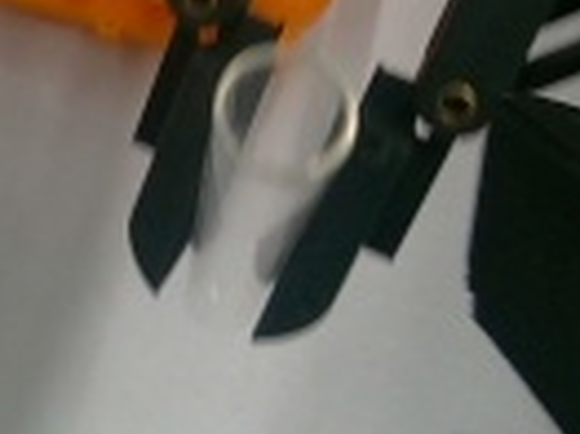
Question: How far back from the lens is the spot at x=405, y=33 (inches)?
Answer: 12.0

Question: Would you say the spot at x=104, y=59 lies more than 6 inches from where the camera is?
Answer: Yes.

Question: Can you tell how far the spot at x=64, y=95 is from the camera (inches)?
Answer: 10.8

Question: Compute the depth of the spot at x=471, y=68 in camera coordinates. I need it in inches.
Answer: 5.3

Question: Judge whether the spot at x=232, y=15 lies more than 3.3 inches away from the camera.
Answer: Yes.

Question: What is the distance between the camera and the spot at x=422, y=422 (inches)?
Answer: 10.6

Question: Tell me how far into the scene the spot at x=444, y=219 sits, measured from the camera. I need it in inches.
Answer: 11.3

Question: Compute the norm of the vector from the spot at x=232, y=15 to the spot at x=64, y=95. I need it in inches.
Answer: 5.9

